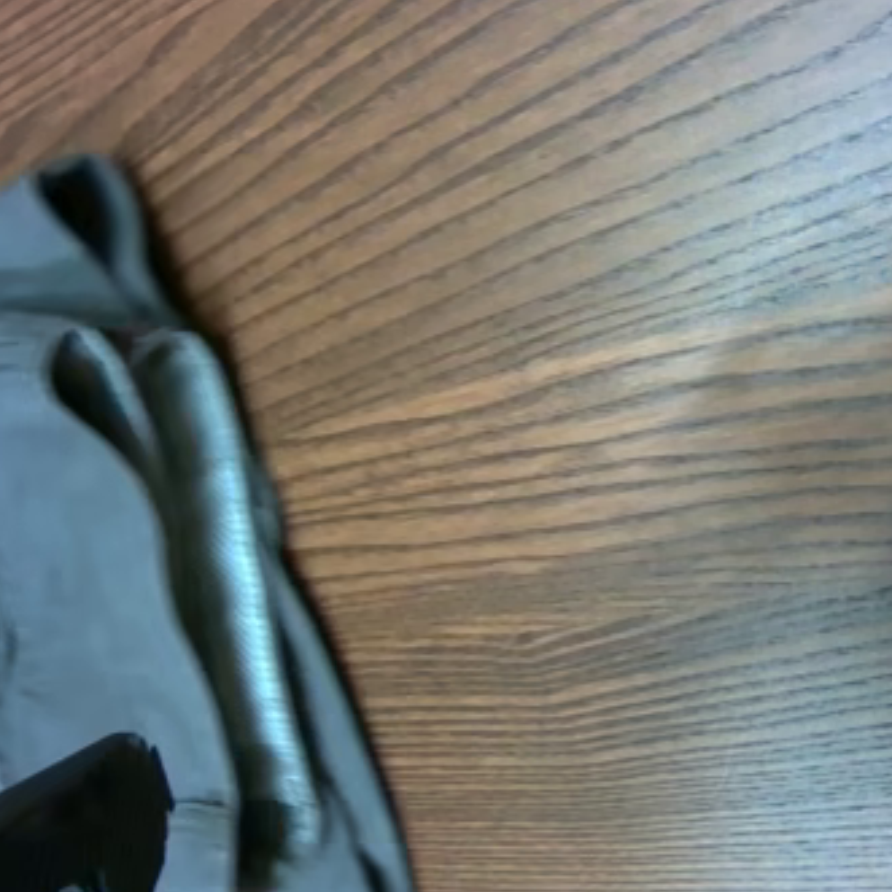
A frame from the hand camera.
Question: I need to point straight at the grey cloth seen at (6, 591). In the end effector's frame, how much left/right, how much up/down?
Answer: Left 19.3cm, down 9.1cm

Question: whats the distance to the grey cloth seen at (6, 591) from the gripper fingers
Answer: Approximately 27.7cm

